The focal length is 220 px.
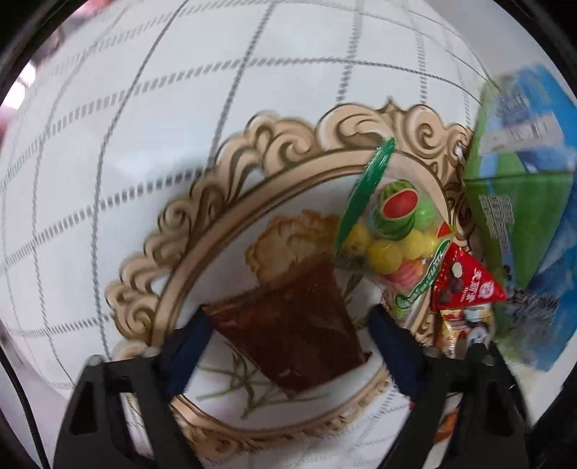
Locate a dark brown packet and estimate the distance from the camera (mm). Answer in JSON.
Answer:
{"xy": [292, 332], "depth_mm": 100}

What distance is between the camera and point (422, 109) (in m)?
0.106

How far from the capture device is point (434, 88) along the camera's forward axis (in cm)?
10.6

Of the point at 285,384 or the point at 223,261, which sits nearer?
the point at 223,261

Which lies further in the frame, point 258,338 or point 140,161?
point 258,338

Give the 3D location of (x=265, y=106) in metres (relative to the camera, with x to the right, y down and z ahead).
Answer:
(-0.011, -0.061, 0.083)

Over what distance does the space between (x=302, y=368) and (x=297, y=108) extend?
0.441 feet

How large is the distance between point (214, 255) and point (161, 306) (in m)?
0.035

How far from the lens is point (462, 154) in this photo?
12.3cm

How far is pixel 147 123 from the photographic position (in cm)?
7.0

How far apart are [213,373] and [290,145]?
0.123 meters

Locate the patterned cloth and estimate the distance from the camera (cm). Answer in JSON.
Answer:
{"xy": [180, 108], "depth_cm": 7.3}

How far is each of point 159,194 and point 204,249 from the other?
0.030 metres

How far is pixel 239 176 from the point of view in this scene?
0.275 ft

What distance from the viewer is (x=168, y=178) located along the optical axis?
7.7cm

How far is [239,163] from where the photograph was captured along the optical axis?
0.084m

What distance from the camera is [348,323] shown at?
107 mm

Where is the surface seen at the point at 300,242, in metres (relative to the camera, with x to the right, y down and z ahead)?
(0.004, -0.001, 0.097)

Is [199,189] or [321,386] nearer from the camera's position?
[199,189]
